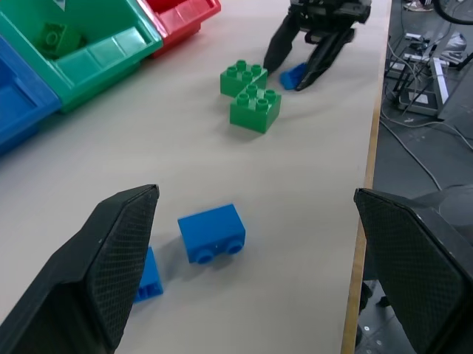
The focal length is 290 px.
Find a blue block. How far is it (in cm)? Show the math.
Pixel: (212, 232)
Edge pixels: (184, 243), (243, 226)
Apparent span = √((243 − 184)² + (243 − 226)²) = 61 px
Physical span ≈ 3.1 cm
Depth = focal length × physical span / apparent span = 290 × 3.1 / 61 = 14.7 cm
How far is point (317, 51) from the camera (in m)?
0.27
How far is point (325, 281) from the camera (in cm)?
14.4
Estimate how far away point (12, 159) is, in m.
0.20
